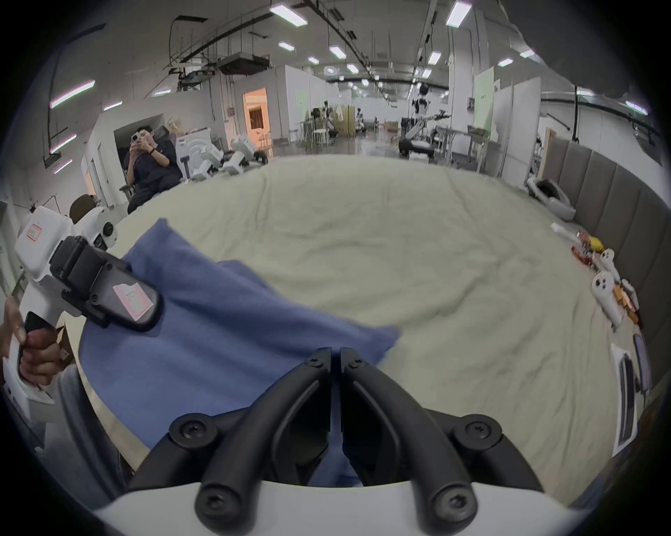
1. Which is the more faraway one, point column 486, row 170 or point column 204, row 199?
point column 486, row 170
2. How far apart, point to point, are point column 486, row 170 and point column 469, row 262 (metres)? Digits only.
4.27
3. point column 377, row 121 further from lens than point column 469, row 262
Yes.
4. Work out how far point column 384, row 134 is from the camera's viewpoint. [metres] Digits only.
5.36
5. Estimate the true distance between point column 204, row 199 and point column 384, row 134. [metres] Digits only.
6.68
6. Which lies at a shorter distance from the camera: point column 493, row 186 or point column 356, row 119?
point column 493, row 186
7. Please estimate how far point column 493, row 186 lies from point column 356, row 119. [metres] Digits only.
6.55
